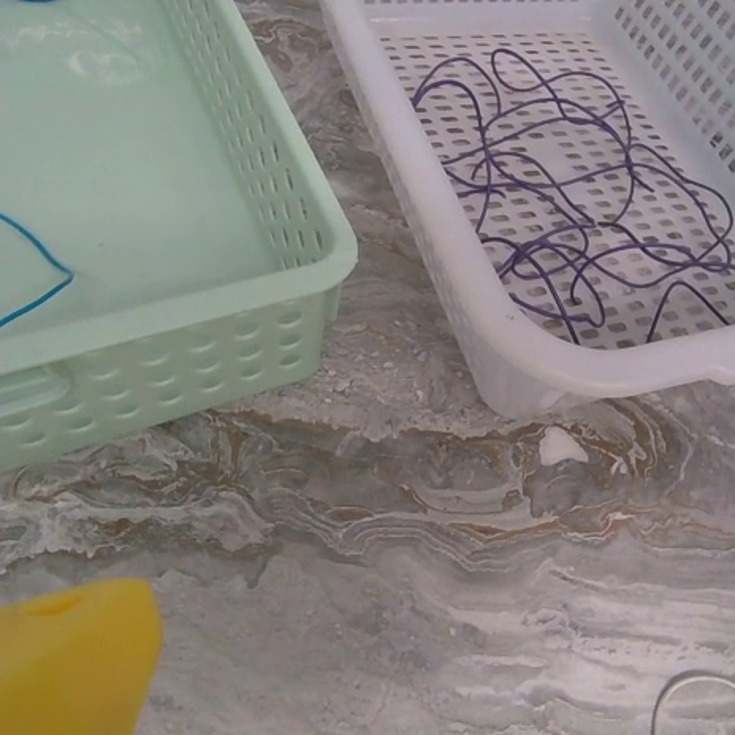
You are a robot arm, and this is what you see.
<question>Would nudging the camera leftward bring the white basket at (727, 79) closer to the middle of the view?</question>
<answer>no</answer>
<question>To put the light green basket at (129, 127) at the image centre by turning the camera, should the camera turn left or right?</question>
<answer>left</answer>
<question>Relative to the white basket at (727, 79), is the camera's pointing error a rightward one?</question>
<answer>no</answer>
